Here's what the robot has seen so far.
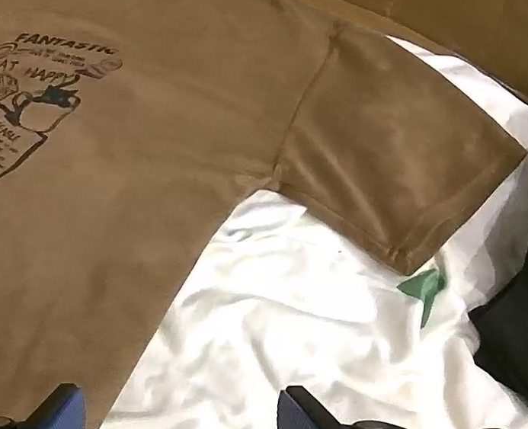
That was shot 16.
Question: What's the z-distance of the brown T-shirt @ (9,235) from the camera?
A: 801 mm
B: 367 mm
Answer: B

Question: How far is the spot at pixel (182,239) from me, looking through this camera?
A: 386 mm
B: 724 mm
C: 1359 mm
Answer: A

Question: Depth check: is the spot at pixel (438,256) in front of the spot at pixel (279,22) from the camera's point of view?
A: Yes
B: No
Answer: A

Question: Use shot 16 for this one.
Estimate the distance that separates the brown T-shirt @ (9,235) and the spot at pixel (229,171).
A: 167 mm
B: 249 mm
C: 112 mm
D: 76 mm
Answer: A

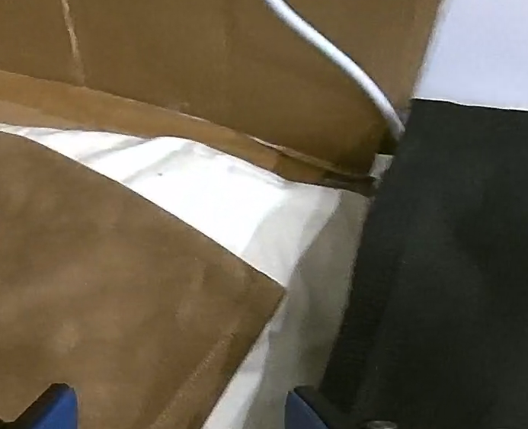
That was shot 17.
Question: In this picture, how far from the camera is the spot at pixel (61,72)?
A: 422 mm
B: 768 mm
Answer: A

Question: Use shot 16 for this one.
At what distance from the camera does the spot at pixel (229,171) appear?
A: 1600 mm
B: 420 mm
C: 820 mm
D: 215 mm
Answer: B

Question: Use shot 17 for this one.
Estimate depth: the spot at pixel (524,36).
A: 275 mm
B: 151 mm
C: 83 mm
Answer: A

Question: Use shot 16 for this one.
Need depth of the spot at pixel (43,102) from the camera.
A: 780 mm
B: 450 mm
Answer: B

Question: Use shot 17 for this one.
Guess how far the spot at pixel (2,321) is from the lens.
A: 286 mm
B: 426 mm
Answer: A

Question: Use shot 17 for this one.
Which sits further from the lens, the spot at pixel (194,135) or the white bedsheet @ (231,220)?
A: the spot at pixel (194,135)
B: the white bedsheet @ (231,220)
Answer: A

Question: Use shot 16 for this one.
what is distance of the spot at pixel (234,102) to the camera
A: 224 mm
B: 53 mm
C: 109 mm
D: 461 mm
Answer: D

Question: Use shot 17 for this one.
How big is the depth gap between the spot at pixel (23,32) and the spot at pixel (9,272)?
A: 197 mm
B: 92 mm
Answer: B

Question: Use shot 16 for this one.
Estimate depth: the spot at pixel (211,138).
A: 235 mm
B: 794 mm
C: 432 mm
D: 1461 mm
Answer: C

